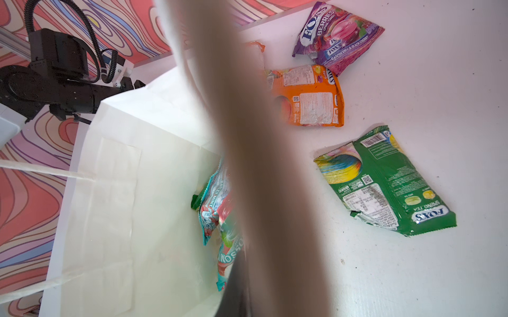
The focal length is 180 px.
### Moving the green pouch at (369, 172) away from the photo's centre by pushing: which side is the pusher on, left or right?
left

### Compared with the orange pouch at (305, 88), does the green pouch at (369, 172) have more room between it and the photo's bottom edge?
no

